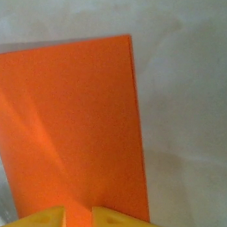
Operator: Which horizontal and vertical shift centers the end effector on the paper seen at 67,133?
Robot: 0.5 centimetres to the left, 3.1 centimetres up.
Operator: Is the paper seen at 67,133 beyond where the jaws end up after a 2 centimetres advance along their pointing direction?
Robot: No.
